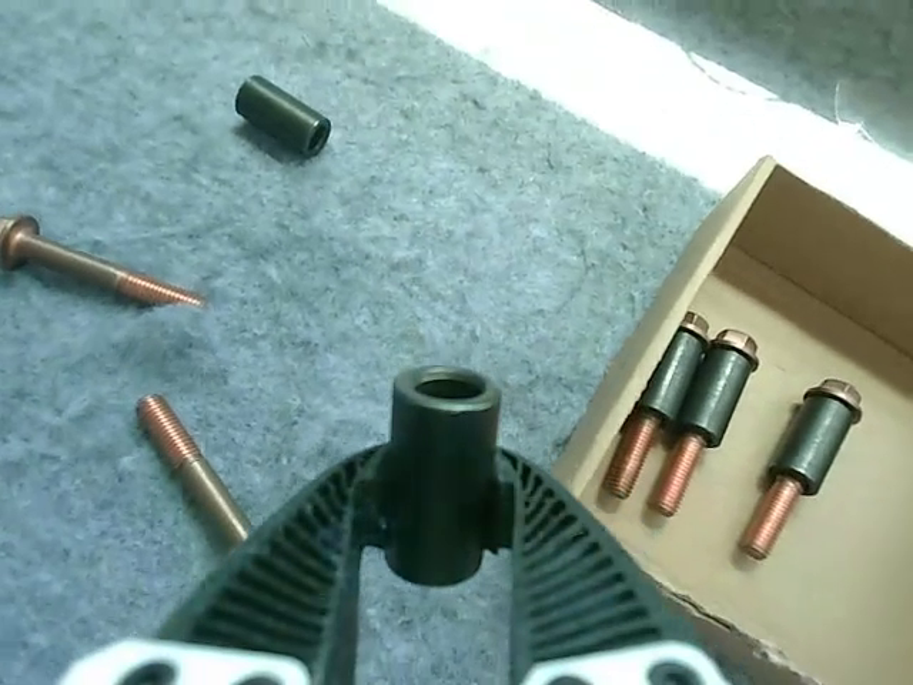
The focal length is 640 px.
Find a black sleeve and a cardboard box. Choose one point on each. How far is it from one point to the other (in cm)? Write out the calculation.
Black sleeve: at (444, 465), depth ≈ 10.8 cm
Cardboard box: at (805, 227), depth ≈ 25.2 cm
Gap across the image ≈ 14.9 cm
Depth gap = 25.2 − 10.8 = 14.4 cm
Total distance = √(gap across the image² + depth gap²) = √(14.9² + 14.4²) = 20.7 cm
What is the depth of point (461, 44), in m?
0.30
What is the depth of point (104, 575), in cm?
20.0
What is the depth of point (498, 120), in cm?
28.7
